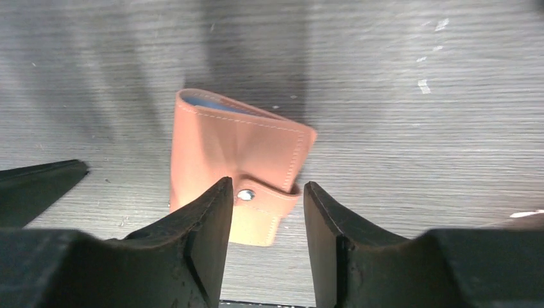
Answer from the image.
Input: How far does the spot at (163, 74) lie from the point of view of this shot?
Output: around 151mm
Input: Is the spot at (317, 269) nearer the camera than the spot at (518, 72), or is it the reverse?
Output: the spot at (317, 269)
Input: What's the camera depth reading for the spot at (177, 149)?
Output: around 156mm
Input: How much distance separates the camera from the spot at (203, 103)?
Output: around 148mm
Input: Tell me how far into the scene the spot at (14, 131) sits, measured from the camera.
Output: around 184mm
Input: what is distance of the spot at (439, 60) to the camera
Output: around 134mm
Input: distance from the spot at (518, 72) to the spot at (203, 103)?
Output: around 157mm
